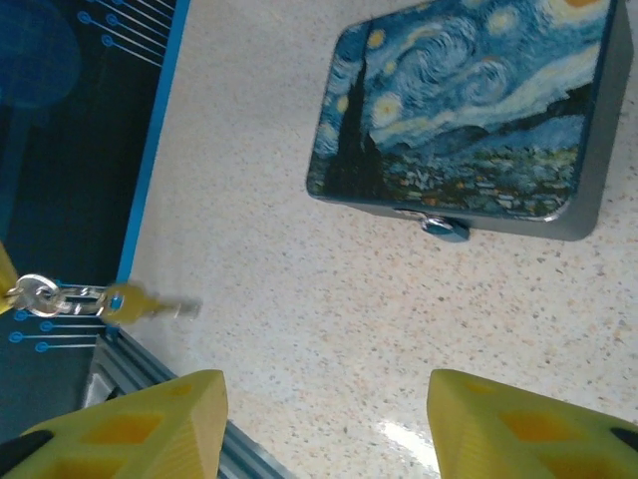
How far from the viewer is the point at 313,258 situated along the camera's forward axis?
0.38 meters

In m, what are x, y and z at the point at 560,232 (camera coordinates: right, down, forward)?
(0.128, -0.006, 0.206)

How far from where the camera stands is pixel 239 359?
42.8 centimetres

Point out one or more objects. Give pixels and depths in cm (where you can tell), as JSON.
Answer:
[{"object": "box", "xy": [469, 110], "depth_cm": 20.9}, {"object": "padlock", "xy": [444, 228], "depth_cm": 25.8}, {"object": "key", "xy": [140, 302]}]

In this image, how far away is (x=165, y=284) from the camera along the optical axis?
575mm

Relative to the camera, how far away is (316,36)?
424 mm

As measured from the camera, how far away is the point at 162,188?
2.071 feet

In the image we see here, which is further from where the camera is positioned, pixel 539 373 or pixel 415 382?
pixel 415 382

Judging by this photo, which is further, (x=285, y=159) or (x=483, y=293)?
(x=285, y=159)

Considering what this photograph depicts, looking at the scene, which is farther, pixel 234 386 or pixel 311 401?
pixel 234 386

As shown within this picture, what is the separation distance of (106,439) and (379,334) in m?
0.26

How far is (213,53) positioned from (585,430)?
63.9 cm

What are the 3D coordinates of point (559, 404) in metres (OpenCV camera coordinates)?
(0.044, 0.030, 0.071)

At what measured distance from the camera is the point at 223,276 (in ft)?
1.55

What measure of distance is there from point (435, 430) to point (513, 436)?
0.03 m

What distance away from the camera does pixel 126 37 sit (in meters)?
0.69

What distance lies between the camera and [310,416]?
34.8 centimetres

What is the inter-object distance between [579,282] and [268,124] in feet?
1.16
